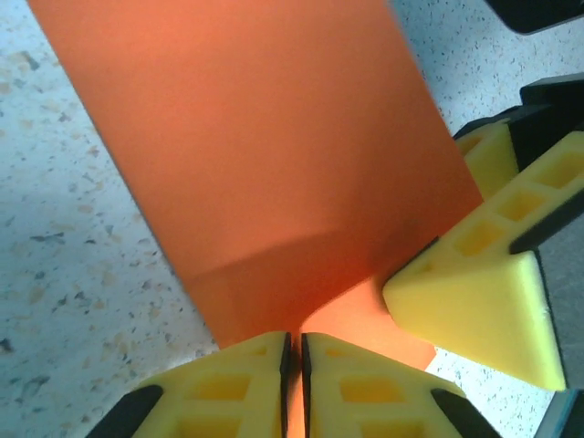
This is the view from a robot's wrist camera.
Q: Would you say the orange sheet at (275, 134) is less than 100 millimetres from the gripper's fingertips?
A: yes
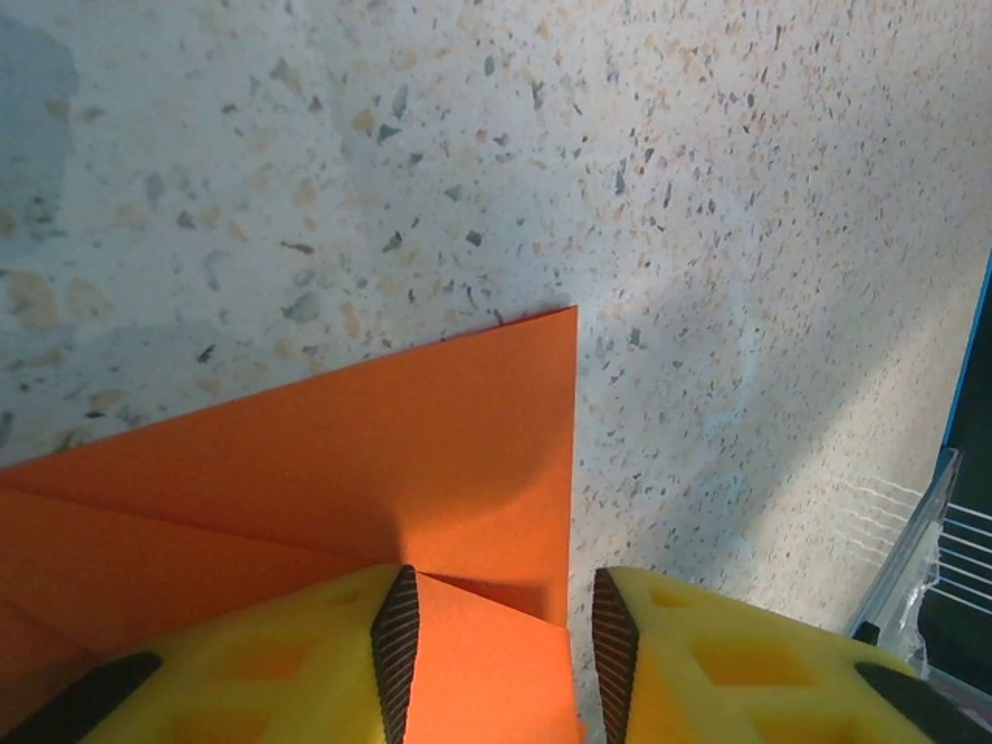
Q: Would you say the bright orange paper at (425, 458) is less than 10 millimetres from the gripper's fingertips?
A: no
